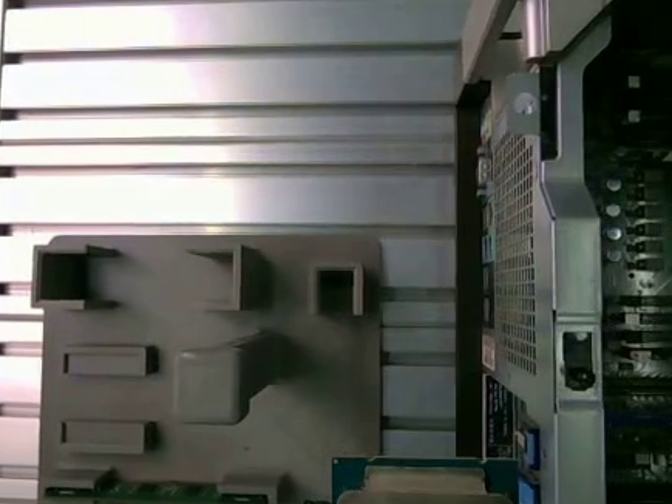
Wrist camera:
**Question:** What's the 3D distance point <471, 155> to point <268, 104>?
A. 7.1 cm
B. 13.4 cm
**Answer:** B

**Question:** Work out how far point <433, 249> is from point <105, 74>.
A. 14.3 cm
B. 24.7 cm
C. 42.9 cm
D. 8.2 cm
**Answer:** B

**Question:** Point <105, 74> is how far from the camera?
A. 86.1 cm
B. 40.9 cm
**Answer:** B

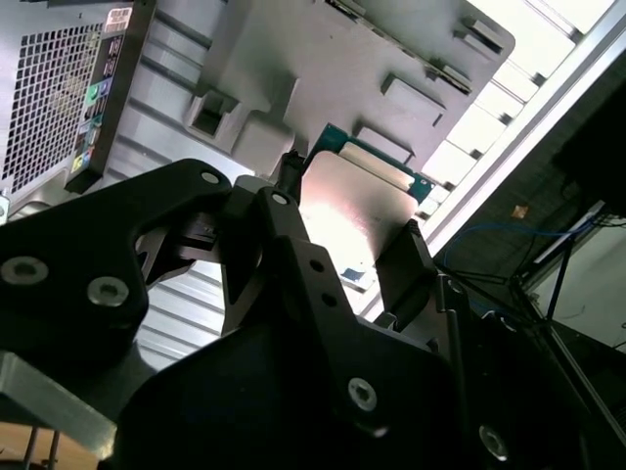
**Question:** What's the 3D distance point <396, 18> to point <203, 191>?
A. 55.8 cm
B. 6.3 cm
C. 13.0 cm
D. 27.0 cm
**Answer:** D

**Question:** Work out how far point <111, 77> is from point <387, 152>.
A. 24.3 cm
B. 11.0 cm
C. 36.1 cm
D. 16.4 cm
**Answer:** A

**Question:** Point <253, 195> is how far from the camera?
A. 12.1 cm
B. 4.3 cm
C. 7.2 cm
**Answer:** A

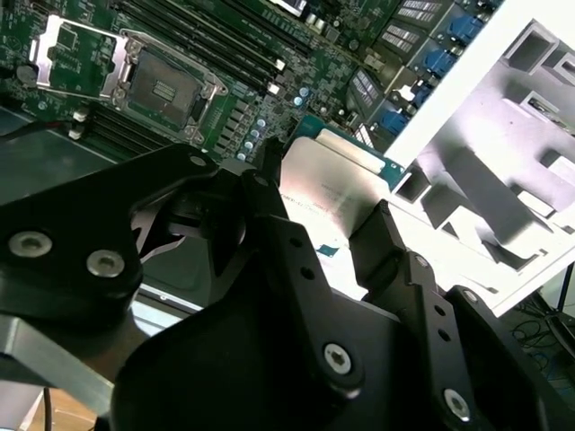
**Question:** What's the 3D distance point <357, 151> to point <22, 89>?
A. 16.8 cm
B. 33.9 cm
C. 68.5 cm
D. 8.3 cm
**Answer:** B

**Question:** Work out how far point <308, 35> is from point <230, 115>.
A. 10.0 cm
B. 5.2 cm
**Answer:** A

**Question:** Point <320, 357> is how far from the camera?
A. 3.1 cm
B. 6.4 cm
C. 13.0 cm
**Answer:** B

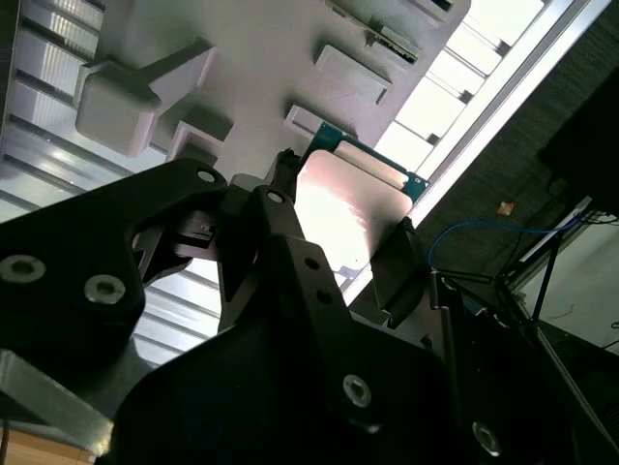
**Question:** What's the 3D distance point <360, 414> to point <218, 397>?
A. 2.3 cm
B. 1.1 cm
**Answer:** A

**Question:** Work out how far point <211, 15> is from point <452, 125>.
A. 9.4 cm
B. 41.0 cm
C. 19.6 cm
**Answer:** C

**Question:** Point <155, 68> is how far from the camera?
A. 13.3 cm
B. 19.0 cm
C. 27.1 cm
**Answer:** B

